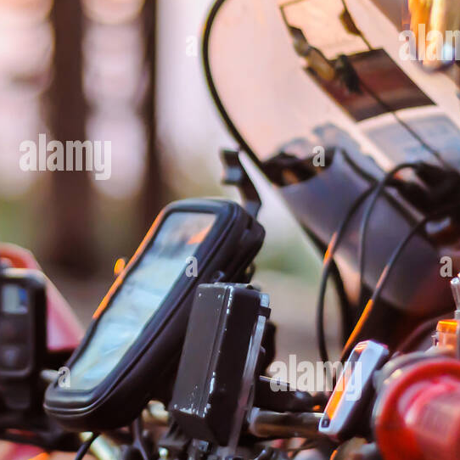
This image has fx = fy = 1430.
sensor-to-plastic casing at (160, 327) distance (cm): 74.6
